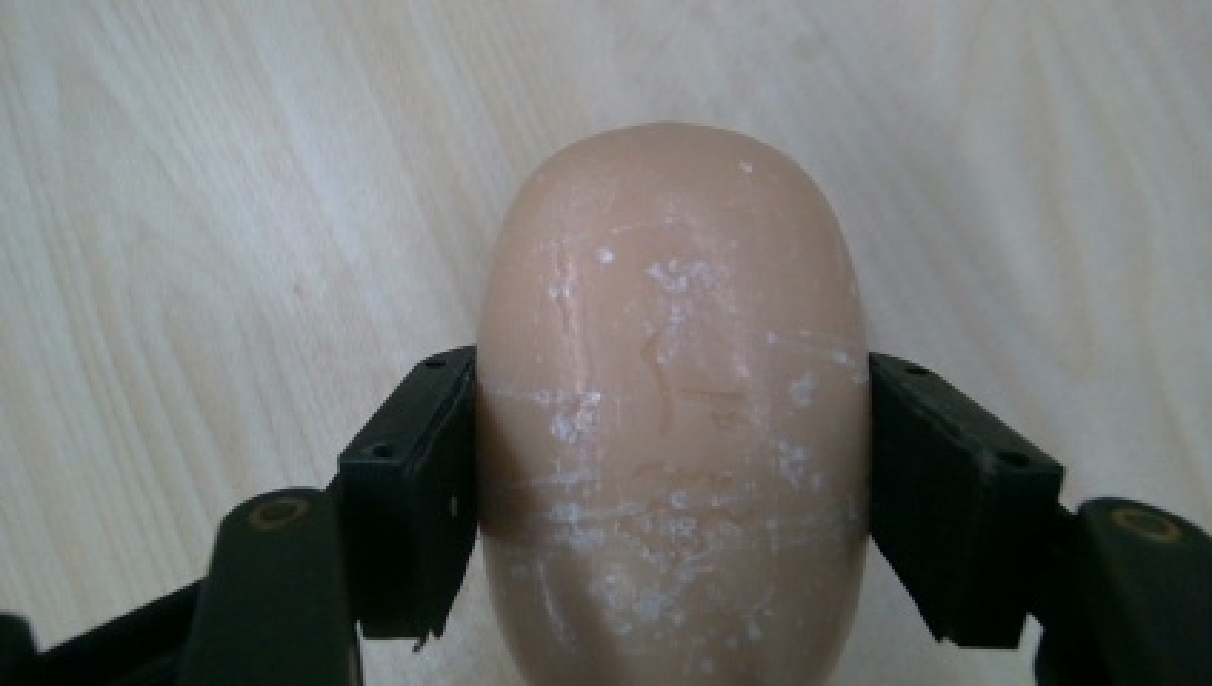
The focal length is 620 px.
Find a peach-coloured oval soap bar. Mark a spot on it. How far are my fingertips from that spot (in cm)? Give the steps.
Where the fingertips would meet: pixel (654, 378), depth ≈ 11.2 cm
Peach-coloured oval soap bar: pixel (676, 407), depth ≈ 7.2 cm
Ahead = object depth - fingertip depth = 7.2 - 11.2 = -4.0 cm
Right of the fingertips ≈ -0.1 cm
Down from the fingertips ≈ 0.1 cm
Total distance = √(ahead² + right² + down²) = √((-4.0)² + (-0.1)² + 0.1²) = 4.0 cm
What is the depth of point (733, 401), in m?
0.073
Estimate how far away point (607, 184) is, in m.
0.079
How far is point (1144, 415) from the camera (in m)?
0.130
